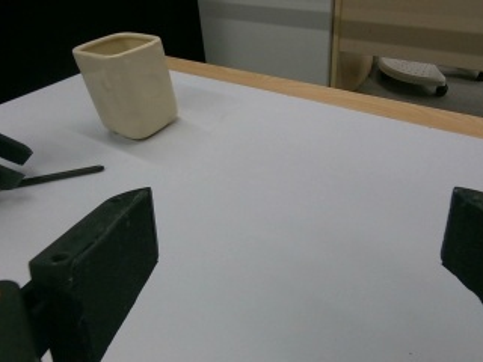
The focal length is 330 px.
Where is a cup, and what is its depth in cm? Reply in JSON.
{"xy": [119, 59], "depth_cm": 34.4}
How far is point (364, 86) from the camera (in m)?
1.911
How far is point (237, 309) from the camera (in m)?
0.228
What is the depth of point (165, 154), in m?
0.384
